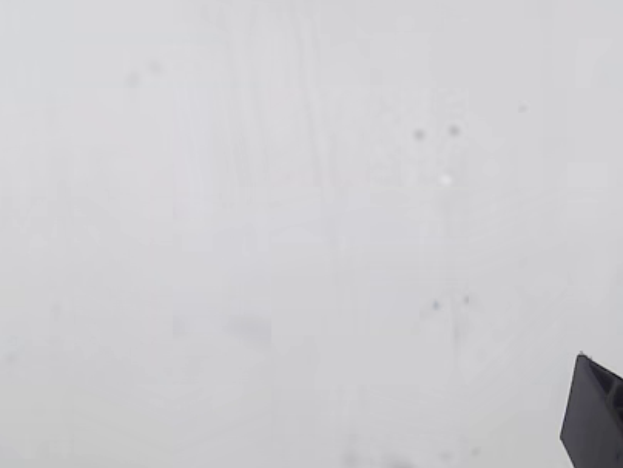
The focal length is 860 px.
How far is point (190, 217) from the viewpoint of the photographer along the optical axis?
2.495ft

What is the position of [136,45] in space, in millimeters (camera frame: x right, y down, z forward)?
(-154, -169, 726)

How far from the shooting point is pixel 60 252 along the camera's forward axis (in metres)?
0.760

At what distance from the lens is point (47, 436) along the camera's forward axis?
31.46 inches

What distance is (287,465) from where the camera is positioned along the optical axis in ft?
2.675

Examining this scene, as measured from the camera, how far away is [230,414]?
80.1 centimetres

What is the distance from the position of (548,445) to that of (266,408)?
295 mm

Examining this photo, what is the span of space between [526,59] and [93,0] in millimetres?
397

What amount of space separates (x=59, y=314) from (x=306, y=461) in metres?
0.279

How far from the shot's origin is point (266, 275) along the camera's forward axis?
2.544 feet

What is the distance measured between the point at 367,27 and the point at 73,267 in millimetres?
346

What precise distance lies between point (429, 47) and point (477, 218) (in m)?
0.164

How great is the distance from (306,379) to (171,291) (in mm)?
151

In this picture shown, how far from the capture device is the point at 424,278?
0.784 meters

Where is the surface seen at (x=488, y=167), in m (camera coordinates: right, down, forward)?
(0.162, -0.062, 0.767)

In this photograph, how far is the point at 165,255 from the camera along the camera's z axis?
2.513 ft

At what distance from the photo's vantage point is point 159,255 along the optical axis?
76.6cm

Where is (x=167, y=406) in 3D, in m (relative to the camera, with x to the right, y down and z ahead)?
(-0.138, 0.165, 0.797)
